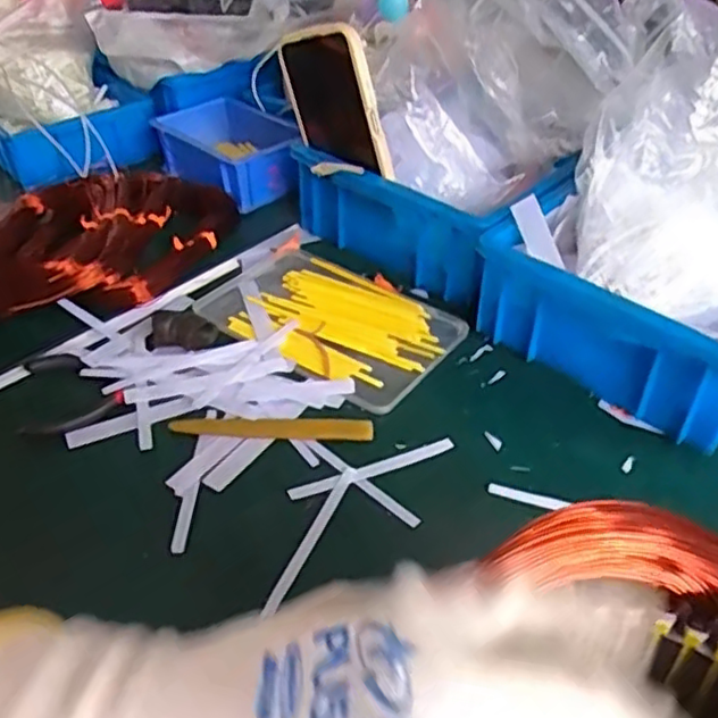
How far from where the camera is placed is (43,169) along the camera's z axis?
687 mm

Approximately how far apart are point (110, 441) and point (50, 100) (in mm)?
439

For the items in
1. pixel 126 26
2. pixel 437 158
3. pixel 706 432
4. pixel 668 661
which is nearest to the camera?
pixel 668 661

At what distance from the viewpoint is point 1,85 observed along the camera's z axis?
2.432ft

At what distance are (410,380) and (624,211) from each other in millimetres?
185

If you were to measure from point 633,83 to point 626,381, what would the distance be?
216 mm

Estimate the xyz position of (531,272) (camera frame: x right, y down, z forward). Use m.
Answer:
(0.116, -0.059, 0.499)

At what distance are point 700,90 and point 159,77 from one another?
51.0cm

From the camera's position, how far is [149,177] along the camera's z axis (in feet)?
2.14

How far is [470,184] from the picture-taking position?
62.7 centimetres

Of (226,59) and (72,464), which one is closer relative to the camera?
(72,464)

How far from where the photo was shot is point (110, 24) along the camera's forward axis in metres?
0.73

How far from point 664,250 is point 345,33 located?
271 mm

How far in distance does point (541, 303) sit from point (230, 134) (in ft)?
1.44

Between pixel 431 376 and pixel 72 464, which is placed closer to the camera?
pixel 72 464

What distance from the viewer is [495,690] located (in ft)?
0.47

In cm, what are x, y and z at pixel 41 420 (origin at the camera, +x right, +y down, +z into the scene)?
(-20.8, 4.1, 48.6)

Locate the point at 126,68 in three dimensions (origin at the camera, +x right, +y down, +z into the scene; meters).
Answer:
(-0.232, -0.290, 0.738)

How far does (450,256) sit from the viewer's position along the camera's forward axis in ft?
1.84

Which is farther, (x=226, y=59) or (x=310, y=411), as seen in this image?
(x=226, y=59)

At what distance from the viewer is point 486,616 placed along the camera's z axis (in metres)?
0.16

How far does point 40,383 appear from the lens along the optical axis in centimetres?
51.4

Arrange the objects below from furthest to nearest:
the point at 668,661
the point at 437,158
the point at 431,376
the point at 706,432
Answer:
the point at 437,158, the point at 431,376, the point at 706,432, the point at 668,661
